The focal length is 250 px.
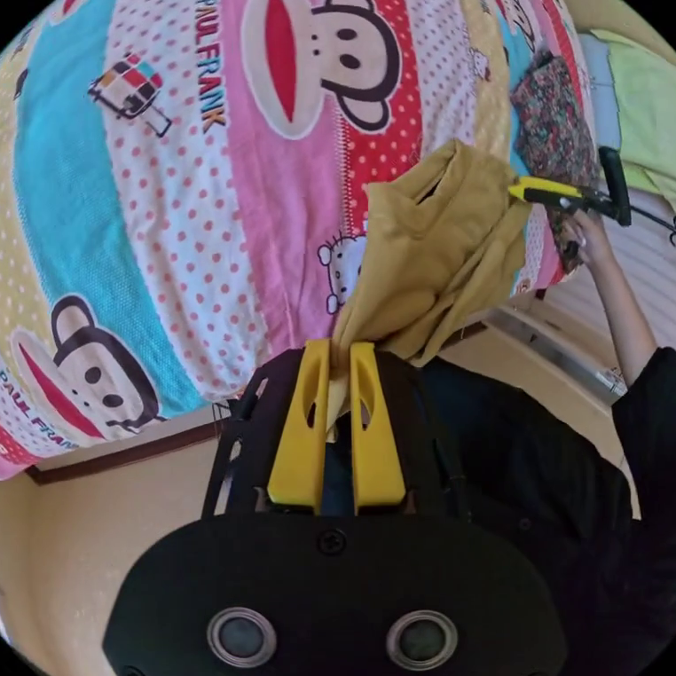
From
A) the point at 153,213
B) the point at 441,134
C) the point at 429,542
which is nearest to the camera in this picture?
the point at 429,542

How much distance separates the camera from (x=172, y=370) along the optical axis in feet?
0.675

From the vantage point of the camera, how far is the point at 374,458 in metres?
0.069

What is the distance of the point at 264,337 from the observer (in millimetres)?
230

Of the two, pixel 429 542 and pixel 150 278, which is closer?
pixel 429 542

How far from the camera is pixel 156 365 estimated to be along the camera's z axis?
197 millimetres

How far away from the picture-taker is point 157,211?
156 mm

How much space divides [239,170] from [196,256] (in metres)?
0.078

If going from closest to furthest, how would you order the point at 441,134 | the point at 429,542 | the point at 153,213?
the point at 429,542
the point at 153,213
the point at 441,134

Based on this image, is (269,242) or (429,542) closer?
(429,542)

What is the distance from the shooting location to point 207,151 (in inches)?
5.89

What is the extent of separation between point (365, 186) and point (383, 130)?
64 mm

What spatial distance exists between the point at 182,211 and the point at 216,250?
44 millimetres

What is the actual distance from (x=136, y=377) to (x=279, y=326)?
0.150m

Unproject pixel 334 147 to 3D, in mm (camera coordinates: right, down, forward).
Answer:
(-5, -167, 184)

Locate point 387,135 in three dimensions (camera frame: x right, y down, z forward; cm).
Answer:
(4.6, -19.8, 19.5)

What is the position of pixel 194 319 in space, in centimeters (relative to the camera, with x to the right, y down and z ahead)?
(-12.8, -1.7, 20.2)

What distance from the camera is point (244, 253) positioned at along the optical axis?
0.643ft

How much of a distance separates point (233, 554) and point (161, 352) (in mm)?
211

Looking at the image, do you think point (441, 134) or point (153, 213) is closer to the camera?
point (153, 213)

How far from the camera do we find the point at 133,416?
20.3 cm

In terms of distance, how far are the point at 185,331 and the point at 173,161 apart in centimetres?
14.5

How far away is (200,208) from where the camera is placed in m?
0.169
